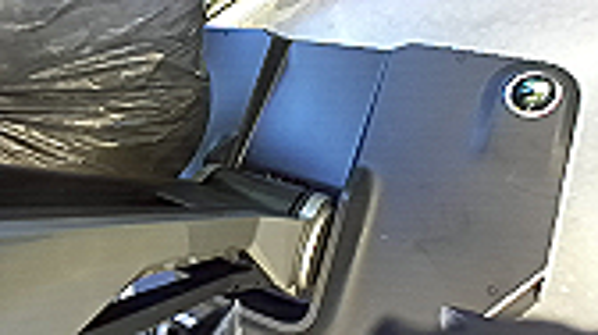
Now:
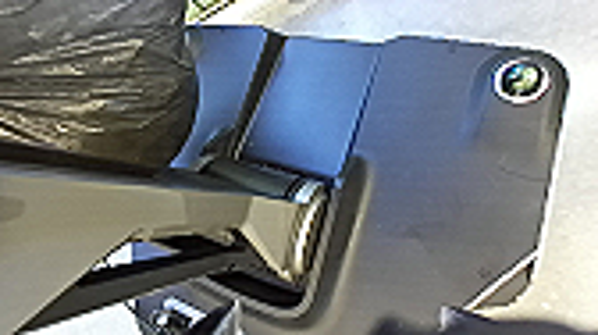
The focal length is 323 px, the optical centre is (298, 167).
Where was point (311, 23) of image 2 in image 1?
[301, 25]
